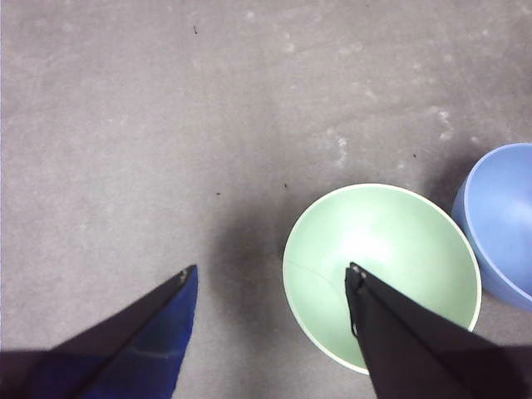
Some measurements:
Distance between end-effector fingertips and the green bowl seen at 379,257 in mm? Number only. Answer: 257
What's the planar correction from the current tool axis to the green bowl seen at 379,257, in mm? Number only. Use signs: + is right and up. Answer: (104, -109)
